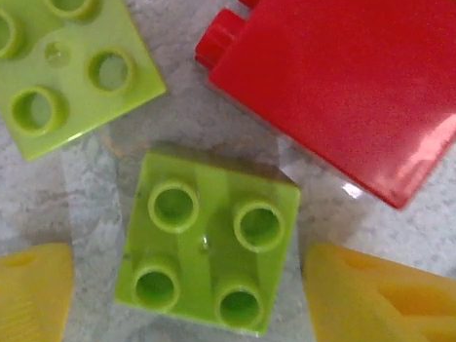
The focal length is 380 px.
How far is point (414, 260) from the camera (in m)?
0.093
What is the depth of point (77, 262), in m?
0.095
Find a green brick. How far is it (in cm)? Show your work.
Pixel: (207, 252)
Edge pixels: (130, 220), (285, 257)
Apparent span = √((285 - 130)² + (257 - 220)²) = 159 px
Real span ≈ 3.1 cm
Depth = focal length × real span / apparent span = 380 × 3.1 / 159 = 7.4 cm
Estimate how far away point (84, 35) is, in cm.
7.2
